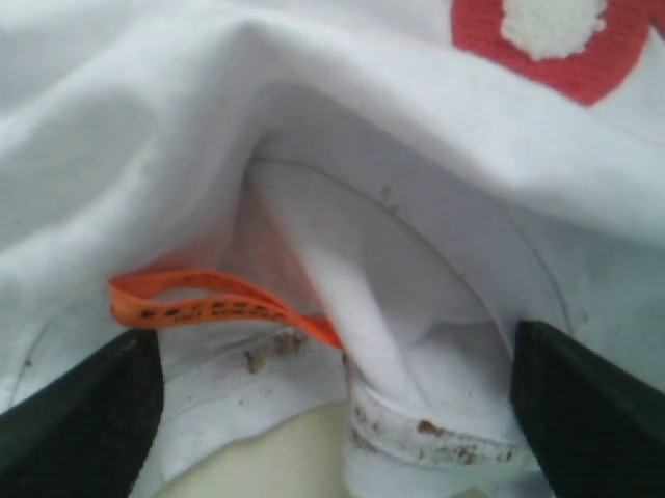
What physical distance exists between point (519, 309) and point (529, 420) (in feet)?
0.073

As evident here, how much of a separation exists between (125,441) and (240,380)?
0.113 feet

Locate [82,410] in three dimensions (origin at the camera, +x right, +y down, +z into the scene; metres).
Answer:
(-0.039, 0.029, 0.082)

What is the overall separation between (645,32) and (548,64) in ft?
0.067

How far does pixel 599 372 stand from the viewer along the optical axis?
9.0 cm

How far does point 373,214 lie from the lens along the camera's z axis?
109 mm

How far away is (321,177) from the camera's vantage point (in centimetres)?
10.8

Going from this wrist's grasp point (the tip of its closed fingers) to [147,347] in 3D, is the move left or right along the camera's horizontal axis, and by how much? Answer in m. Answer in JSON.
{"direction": "left", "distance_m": 0.039}

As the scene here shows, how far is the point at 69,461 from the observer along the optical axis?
76 millimetres

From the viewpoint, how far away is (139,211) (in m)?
0.098

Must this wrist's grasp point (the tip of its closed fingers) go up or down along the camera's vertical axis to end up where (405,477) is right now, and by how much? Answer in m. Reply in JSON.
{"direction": "down", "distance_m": 0.021}

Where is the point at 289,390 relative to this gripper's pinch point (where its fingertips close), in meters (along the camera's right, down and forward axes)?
(-0.012, 0.009, 0.007)

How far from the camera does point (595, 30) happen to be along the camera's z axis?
10.9 centimetres

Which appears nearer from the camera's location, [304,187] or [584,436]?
[584,436]

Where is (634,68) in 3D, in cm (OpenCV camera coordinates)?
(6.4, -3.3, 11.0)

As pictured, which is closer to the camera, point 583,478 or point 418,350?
point 583,478

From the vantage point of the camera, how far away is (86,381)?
90mm

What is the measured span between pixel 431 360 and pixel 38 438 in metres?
0.074

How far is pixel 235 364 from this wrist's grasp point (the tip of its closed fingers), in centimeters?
2.6

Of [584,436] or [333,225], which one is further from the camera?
[333,225]

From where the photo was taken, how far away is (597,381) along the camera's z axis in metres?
0.087

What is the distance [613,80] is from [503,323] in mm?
57

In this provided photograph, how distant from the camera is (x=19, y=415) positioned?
0.262ft

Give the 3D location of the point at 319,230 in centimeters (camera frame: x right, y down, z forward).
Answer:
(-0.2, 0.1, 10.7)
